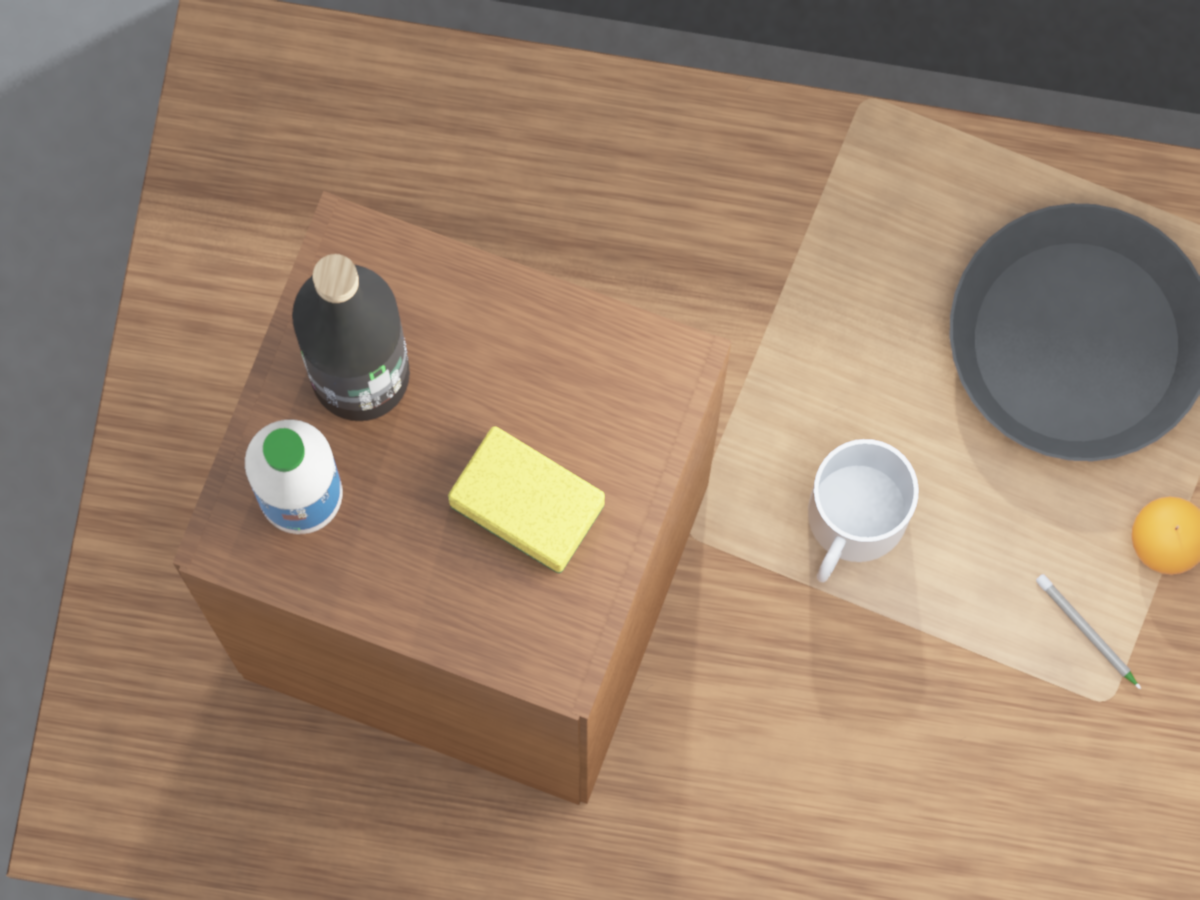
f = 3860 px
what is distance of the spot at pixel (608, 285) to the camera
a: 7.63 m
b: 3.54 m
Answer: b
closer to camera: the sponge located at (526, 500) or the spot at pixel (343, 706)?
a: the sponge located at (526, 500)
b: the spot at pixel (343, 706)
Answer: a
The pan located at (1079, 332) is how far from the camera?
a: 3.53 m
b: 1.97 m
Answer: a
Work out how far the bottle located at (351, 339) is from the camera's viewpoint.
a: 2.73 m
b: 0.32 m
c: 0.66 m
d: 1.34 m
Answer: a
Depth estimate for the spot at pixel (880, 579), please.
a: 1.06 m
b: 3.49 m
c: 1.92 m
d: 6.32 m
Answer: b
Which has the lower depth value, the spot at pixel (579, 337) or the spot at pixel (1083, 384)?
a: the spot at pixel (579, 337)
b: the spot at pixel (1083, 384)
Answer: a
